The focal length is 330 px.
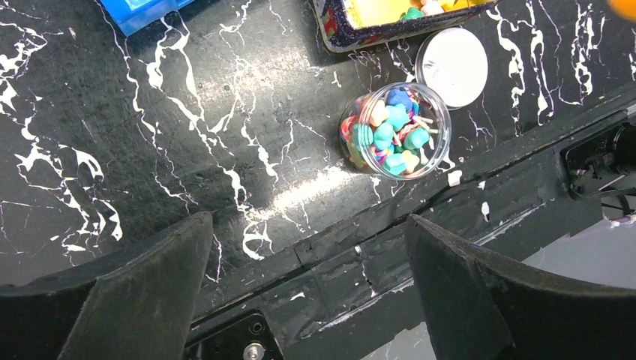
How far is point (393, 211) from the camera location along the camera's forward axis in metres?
0.35

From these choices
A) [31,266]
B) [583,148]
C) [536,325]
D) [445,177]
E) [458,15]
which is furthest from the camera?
[583,148]

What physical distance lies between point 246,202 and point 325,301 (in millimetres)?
132

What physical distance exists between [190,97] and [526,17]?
15.12 inches

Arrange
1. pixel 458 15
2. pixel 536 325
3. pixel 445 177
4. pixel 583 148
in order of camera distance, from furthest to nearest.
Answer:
1. pixel 583 148
2. pixel 445 177
3. pixel 458 15
4. pixel 536 325

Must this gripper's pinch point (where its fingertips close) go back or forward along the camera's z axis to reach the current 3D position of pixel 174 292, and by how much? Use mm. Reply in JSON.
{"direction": "back", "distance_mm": 39}

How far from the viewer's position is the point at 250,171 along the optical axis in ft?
0.97

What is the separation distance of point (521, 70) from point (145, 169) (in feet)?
1.37

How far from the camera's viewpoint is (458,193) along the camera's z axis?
372 millimetres

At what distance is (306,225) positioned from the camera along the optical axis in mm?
316

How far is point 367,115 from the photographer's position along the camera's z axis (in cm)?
26.2

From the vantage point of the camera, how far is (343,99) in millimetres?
316

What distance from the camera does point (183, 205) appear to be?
0.28m

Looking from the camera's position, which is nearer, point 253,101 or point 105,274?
point 105,274

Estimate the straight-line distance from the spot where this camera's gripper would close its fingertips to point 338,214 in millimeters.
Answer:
179

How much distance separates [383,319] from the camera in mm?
350

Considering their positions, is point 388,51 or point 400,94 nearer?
point 400,94

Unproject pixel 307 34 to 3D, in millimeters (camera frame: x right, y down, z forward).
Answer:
(-4, -139, 300)

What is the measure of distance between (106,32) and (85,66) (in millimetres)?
32

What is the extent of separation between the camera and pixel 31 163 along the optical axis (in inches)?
9.70

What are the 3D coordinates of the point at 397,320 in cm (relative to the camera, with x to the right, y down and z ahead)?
(9.4, 15.1, 35.5)

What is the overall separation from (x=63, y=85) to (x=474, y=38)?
1.262ft

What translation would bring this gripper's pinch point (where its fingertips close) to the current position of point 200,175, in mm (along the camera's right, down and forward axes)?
(-95, -25, 134)

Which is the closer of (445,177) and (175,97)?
(175,97)

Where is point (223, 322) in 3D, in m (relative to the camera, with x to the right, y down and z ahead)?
(-0.084, 0.132, 0.305)

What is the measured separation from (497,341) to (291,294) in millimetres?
265

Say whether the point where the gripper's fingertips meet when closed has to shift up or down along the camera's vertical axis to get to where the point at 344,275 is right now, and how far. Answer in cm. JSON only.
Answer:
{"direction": "down", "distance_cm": 7.9}
